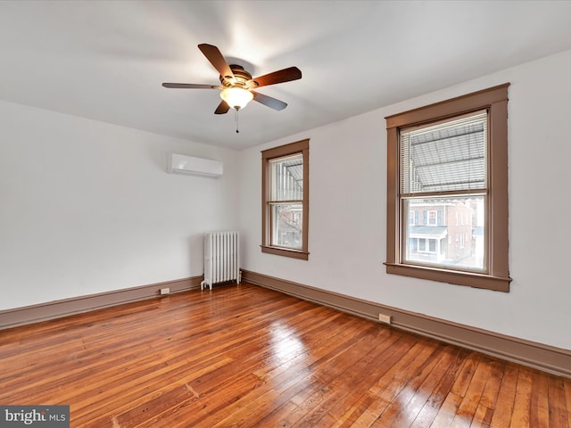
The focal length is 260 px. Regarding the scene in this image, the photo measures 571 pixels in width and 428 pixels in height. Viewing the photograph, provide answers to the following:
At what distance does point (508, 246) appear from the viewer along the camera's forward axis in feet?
7.66

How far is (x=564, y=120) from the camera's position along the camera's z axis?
6.93 ft

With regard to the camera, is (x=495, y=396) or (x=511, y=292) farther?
(x=511, y=292)

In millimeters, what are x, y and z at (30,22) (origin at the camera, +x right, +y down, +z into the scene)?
(-1721, -1293, 1769)

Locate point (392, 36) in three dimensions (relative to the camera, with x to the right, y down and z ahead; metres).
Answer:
(0.78, -1.29, 1.90)

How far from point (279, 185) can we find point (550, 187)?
3.46m

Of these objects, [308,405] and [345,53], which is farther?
[345,53]

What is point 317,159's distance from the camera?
12.8 ft

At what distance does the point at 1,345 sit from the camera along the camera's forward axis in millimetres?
2574

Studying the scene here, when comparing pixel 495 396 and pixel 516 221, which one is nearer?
pixel 495 396

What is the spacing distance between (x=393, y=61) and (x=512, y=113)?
1.18 metres

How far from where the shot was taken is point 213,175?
15.4 ft

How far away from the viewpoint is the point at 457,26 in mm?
1803

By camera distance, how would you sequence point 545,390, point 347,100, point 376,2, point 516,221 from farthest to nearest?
point 347,100 > point 516,221 > point 545,390 > point 376,2

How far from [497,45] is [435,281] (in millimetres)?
2130

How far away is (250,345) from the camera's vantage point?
8.43 feet

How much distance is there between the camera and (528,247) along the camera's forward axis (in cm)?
225

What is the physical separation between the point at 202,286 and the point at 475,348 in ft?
12.7

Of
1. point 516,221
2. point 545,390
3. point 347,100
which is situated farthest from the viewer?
point 347,100

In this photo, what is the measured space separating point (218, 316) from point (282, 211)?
2071 millimetres

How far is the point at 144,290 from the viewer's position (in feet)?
13.2

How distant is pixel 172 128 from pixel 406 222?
11.6 ft

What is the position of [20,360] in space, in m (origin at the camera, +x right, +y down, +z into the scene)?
(-2.32, 1.28, 2.29)
